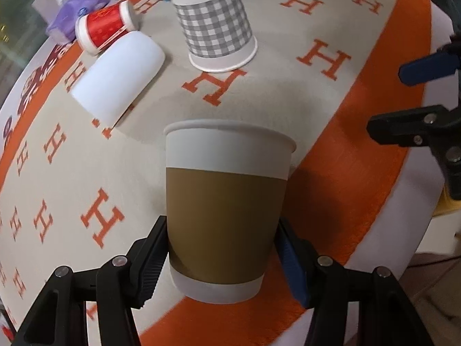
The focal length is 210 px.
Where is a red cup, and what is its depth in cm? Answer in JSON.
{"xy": [96, 30], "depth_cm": 20.5}
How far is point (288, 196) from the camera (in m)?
0.152
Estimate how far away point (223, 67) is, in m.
0.187
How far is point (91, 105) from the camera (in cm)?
15.8
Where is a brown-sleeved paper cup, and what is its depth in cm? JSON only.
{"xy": [226, 169], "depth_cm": 8.4}
